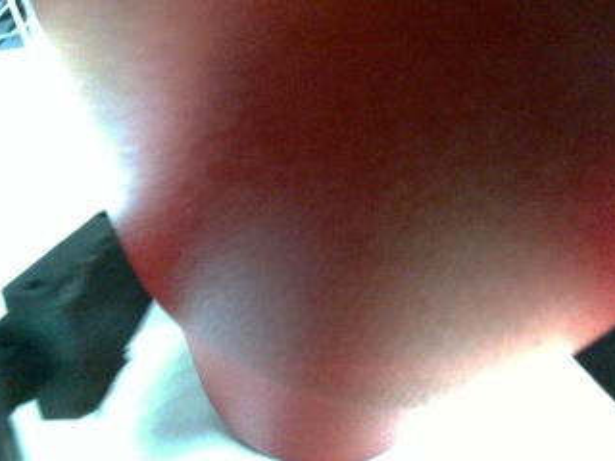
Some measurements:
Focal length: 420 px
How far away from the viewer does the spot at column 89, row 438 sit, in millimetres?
114 mm.
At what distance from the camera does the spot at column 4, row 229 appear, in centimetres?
18.5 cm.
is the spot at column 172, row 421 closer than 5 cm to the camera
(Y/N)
N.
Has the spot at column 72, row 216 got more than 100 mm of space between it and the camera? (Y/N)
Y.
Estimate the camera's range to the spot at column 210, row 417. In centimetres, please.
11.7 cm.
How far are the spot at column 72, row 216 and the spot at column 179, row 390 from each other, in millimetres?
113 mm.
